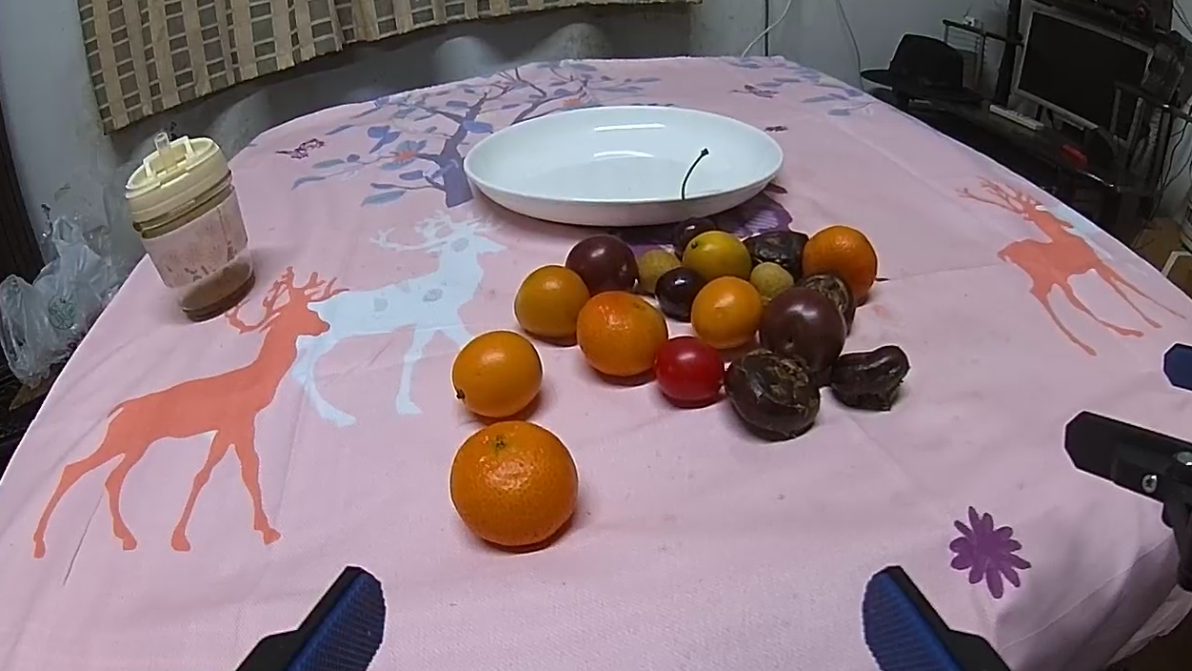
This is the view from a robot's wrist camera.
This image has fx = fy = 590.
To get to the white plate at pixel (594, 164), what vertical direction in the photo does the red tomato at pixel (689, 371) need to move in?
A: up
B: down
A: up
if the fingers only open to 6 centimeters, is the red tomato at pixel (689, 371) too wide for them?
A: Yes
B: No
B: No
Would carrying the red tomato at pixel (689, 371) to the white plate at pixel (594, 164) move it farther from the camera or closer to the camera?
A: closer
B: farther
B: farther
